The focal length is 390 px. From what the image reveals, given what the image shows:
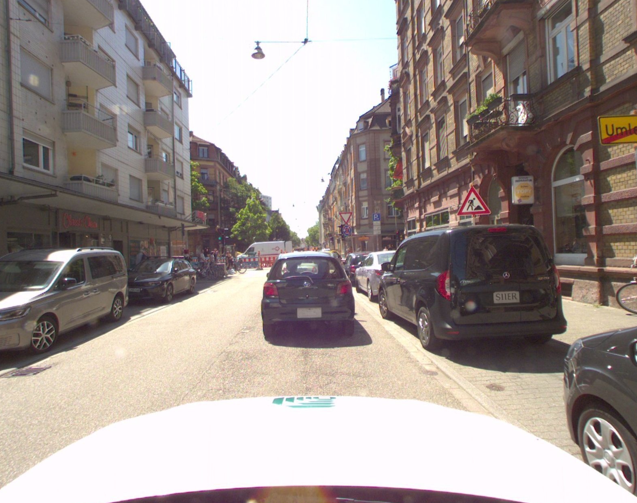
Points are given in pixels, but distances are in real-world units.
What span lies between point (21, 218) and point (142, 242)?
992 cm

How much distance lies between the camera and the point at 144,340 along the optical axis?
23.7ft

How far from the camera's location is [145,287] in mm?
12557

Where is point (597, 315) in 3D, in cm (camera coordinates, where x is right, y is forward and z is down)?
(164, 241, 37)

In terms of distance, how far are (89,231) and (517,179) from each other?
1737 centimetres

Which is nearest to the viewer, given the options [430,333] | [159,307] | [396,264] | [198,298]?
[430,333]

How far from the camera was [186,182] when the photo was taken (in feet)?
102

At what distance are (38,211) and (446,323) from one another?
1494 cm

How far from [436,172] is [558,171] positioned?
8.33 m

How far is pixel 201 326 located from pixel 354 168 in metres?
43.6

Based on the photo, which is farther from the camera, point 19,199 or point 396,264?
point 19,199

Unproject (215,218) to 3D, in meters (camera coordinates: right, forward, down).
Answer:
(-15.90, 59.54, -5.08)

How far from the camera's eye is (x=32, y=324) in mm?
6341

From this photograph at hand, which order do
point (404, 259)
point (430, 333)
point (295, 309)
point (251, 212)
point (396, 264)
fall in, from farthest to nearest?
point (251, 212) > point (396, 264) > point (404, 259) > point (295, 309) > point (430, 333)

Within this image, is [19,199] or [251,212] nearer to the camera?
[19,199]

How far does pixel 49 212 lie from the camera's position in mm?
14506

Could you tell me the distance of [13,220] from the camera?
12531 mm

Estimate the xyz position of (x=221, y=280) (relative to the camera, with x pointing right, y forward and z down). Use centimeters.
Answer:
(-569, 2257, 168)

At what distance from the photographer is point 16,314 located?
6265 millimetres

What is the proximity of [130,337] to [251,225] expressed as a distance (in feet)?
157

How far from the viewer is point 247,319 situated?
356 inches

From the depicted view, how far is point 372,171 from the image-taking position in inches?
1889

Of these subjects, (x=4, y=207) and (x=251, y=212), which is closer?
(x=4, y=207)
